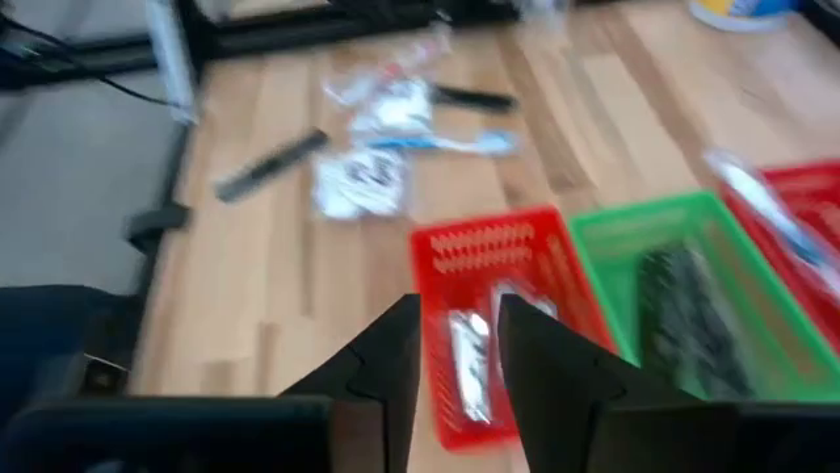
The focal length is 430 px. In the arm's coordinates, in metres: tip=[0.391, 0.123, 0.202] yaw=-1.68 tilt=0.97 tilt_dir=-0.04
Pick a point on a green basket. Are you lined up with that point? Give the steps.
Green basket: at (792, 360)
Where the gripper would land if lowered straight down: (466, 434)
Offset right in the picture ≈ 0.205 m
Offset up in the picture ≈ 0.041 m
Picture right, in the arm's axes = (cos(yaw), sin(yaw)) = (cos(-1.68), sin(-1.68)) = (-0.109, -0.994)
Picture up, in the arm's axes = (-sin(yaw), cos(yaw)) = (0.994, -0.109)
Move = offset right * picture right + offset up * picture up = 0.205 * (-0.109, -0.994) + 0.041 * (0.994, -0.109) = (0.018, -0.208) m
New position = tip + move = (0.391, 0.123) + (0.018, -0.208) = (0.409, -0.085) m
Distance to move = sqrt(0.018^2 + (-0.208)^2) = 0.209 m
Lined up (within 0.02 m)? 0.209 >= 0.02, so no
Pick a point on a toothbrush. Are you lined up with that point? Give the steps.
Toothbrush: at (494, 143)
Where the gripper would land if lowered straight down: (466, 434)
Offset right in the picture ≈ 0.043 m
Offset up in the picture ≈ 0.274 m
Picture right, in the arm's axes = (cos(yaw), sin(yaw)) = (cos(-1.68), sin(-1.68)) = (-0.109, -0.994)
Picture up, in the arm's axes = (-sin(yaw), cos(yaw)) = (0.994, -0.109)
Move = offset right * picture right + offset up * picture up = 0.043 * (-0.109, -0.994) + 0.274 * (0.994, -0.109) = (0.268, -0.073) m
New position = tip + move = (0.391, 0.123) + (0.268, -0.073) = (0.659, 0.050) m
Distance to move = sqrt(0.268^2 + (-0.073)^2) = 0.278 m
Lined up (within 0.02 m)? 0.278 >= 0.02, so no
